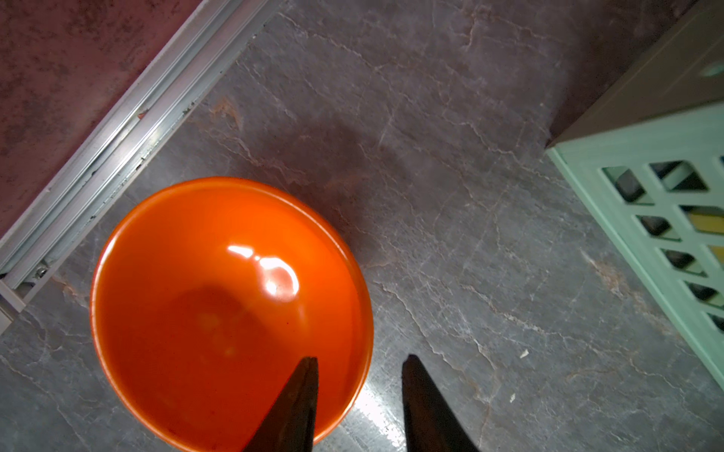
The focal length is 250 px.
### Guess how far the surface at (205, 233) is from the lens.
12.2 cm

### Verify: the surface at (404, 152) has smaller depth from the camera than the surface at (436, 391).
nope

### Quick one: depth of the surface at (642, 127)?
9.1 cm

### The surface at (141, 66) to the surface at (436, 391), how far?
26.5 cm

